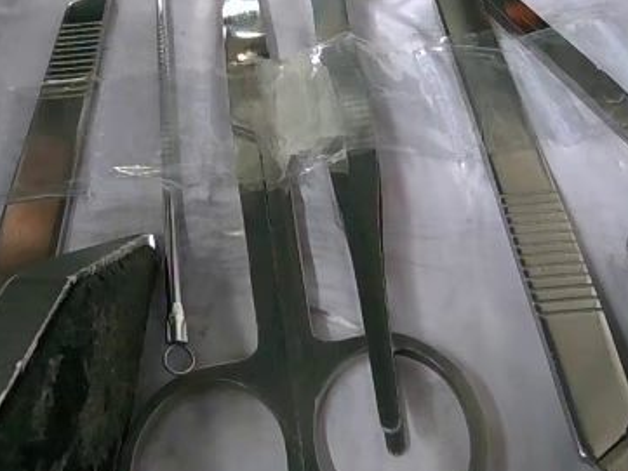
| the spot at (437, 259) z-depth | 10.1 centimetres |
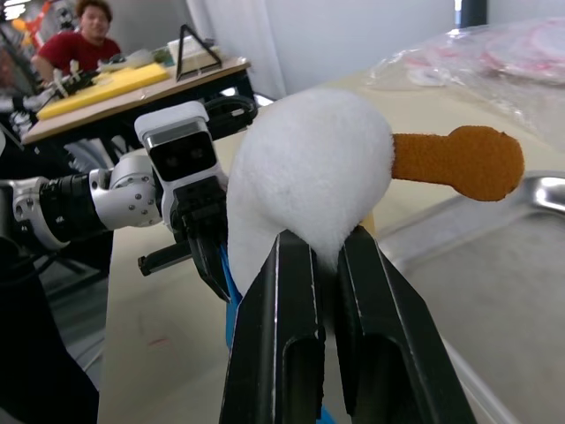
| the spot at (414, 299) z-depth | 6.5 centimetres |
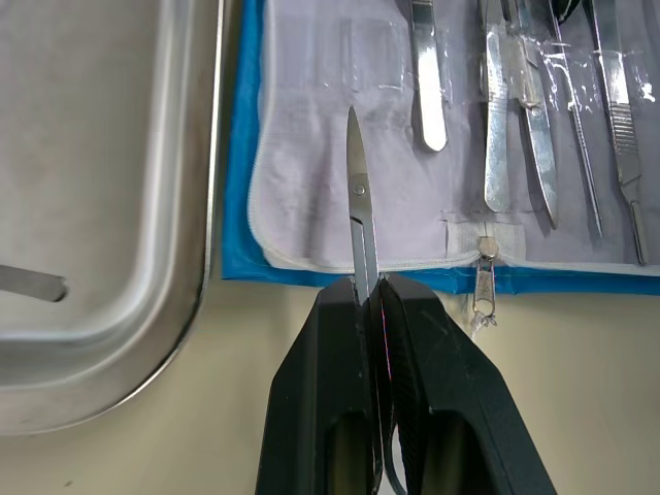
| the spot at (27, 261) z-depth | 13.8 centimetres |
